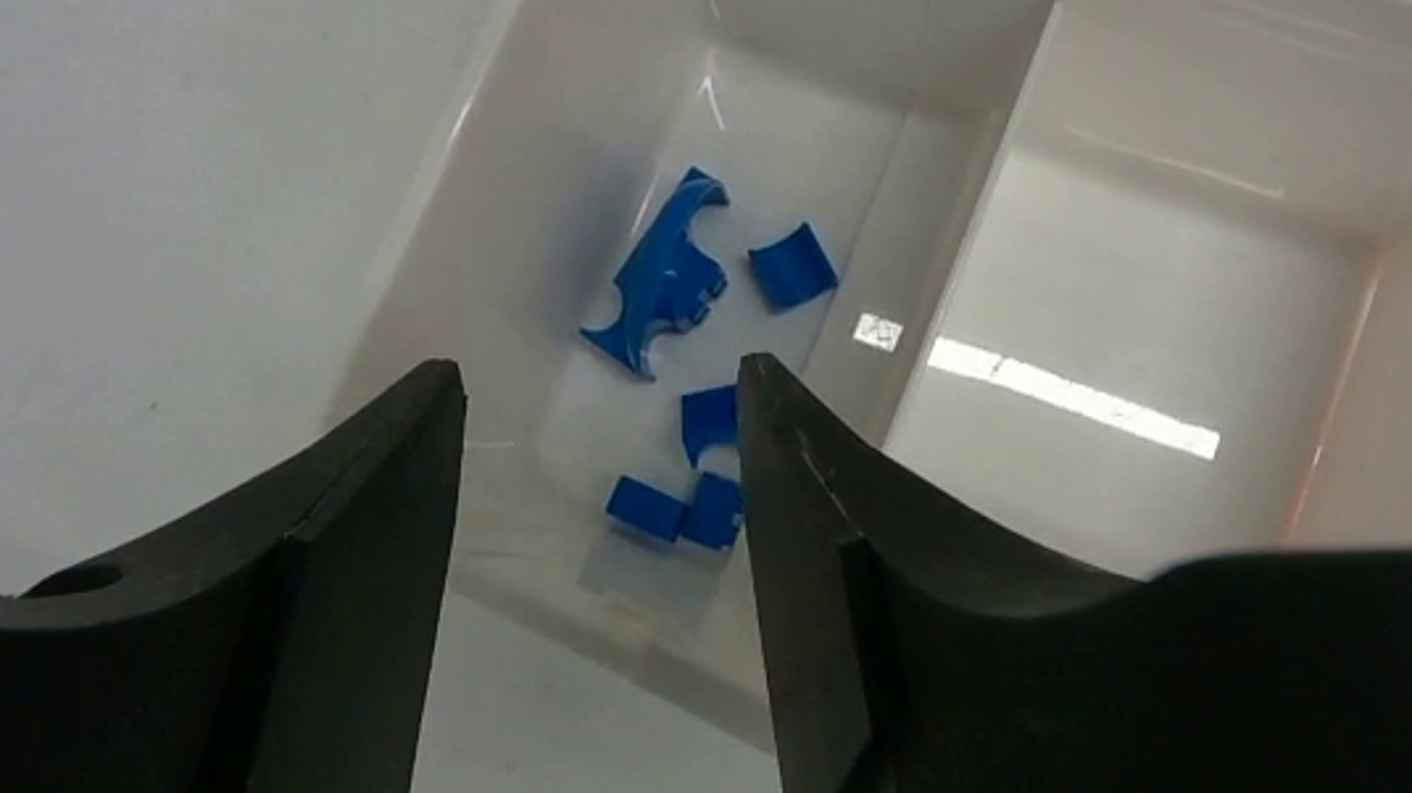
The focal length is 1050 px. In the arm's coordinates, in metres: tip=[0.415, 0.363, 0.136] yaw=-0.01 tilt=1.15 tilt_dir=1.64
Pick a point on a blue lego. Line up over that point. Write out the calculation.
Blue lego: at (667, 283)
Spot straight below the gripper: (691, 439)
Gap right in the image: about -0.002 m
Gap up in the image: about 0.033 m
Image right, in the arm's axes = (cos(yaw), sin(yaw)) = (cos(-0.01), sin(-0.01)) = (1.000, -0.010)
Image up, in the arm's axes = (-sin(yaw), cos(yaw)) = (0.010, 1.000)
Move = gap right * image right + gap up * image up = -0.002 * (1.000, -0.010) + 0.033 * (0.010, 1.000) = (-0.002, 0.033) m
Target = tip + move = (0.415, 0.363) + (-0.002, 0.033) = (0.413, 0.396) m
Length of the move = sqrt((-0.002)^2 + 0.033^2) = 0.033 m
Already lined up (within 0.02 m)? 0.033 >= 0.02, so no
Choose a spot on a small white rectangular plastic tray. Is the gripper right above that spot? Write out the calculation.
Small white rectangular plastic tray: at (1131, 146)
Spot straight below the gripper: (691, 439)
Gap right in the image: about 0.101 m
Gap up in the image: about 0.060 m
Image right, in the arm's axes = (cos(yaw), sin(yaw)) = (cos(-0.01), sin(-0.01)) = (1.000, -0.010)
Image up, in the arm's axes = (-sin(yaw), cos(yaw)) = (0.010, 1.000)
Move = gap right * image right + gap up * image up = 0.101 * (1.000, -0.010) + 0.060 * (0.010, 1.000) = (0.102, 0.059) m
Target = tip + move = (0.415, 0.363) + (0.102, 0.059) = (0.517, 0.422) m
Length of the move = sqrt(0.102^2 + 0.059^2) = 0.118 m
Lined up (within 0.02 m)? 0.118 >= 0.02, so no
